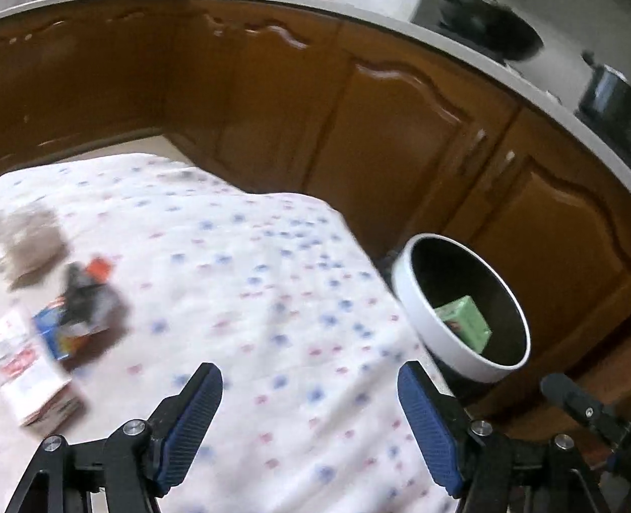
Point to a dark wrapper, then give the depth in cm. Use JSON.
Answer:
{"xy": [88, 293], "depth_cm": 17.4}

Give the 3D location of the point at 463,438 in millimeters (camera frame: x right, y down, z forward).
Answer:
(40, 47, 66)

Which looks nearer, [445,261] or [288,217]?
[288,217]

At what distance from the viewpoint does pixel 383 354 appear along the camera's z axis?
250mm

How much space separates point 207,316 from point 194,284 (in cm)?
3.4

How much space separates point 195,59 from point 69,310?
124.1 centimetres

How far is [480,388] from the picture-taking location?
0.276 m

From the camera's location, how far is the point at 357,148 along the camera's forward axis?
730 millimetres

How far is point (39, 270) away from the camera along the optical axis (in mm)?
199

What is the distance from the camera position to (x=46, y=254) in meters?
0.198

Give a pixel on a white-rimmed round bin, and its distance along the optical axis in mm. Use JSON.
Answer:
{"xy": [428, 328], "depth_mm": 274}

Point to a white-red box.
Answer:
[33,383]

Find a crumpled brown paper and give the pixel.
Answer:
(25,242)

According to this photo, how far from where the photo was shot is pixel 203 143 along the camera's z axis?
1171mm

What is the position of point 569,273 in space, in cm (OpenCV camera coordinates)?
(51.8, 2.0, 47.8)

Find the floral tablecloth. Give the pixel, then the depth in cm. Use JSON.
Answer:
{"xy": [272, 267], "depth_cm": 29.4}

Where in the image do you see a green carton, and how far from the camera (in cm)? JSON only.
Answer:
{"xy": [466, 323], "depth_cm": 25.9}

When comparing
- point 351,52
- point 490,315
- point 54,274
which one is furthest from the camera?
point 351,52

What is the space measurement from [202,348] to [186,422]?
147mm

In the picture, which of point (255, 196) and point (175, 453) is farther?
point (255, 196)

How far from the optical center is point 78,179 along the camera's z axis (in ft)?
1.211

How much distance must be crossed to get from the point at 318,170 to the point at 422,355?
0.664 m

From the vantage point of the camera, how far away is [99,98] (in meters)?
1.008
